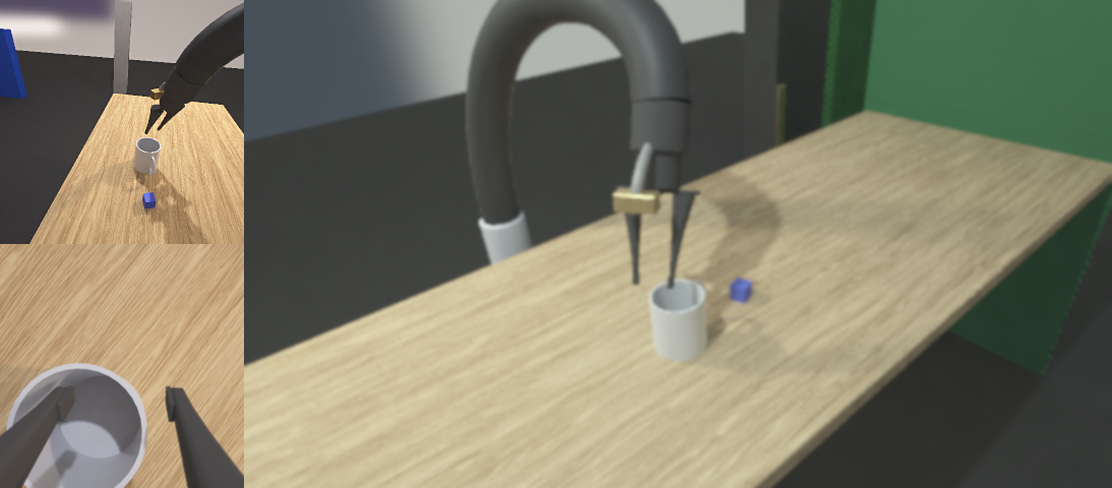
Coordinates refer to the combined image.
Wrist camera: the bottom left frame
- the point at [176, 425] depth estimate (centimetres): 8.8
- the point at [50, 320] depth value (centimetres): 23.5
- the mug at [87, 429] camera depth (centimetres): 22.0
